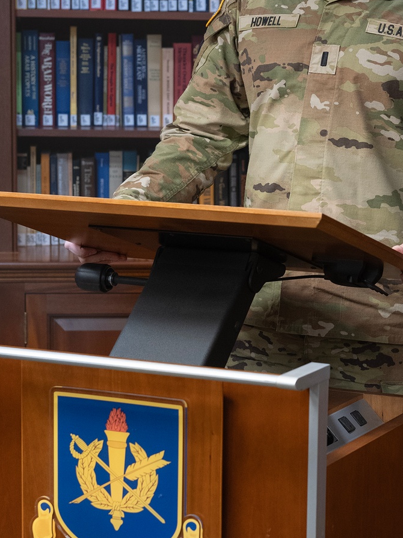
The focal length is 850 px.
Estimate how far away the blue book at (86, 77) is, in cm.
251.2
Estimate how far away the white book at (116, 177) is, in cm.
258.0
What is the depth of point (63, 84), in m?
2.506
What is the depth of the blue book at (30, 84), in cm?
249.2
